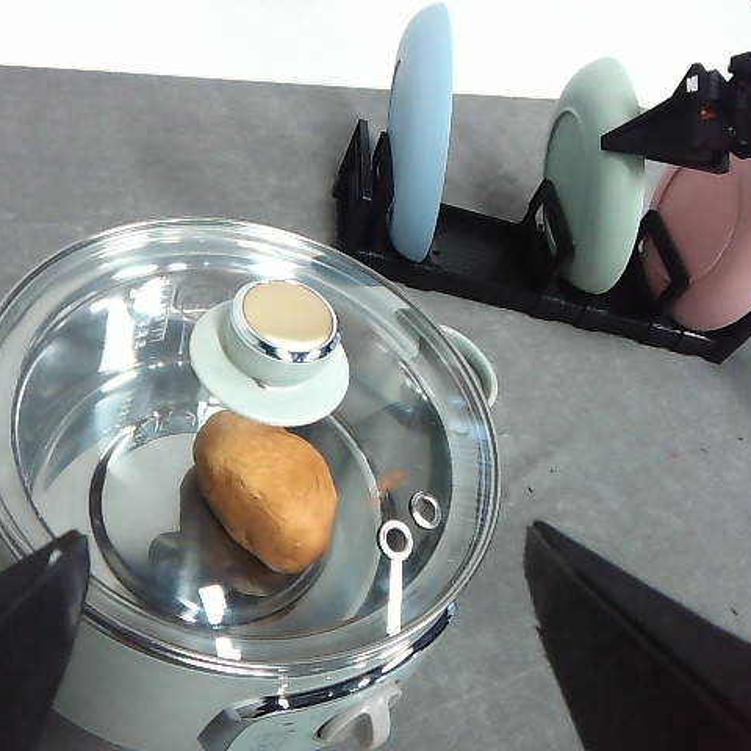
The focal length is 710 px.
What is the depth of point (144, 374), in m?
0.403
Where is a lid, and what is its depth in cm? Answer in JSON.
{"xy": [89, 402], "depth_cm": 38.1}
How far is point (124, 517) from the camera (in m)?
0.385
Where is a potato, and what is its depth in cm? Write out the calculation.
Position in the image: (268, 488)
Edges: (205, 425), (327, 547)
Size in pixels = √((327 - 205)² + (547 - 425)²) = 173 px
Physical size ≈ 8.8 cm
Distance = focal length · physical size / size in pixels = 710 · 8.8 / 173 = 36.1 cm
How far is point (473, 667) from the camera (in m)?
0.431
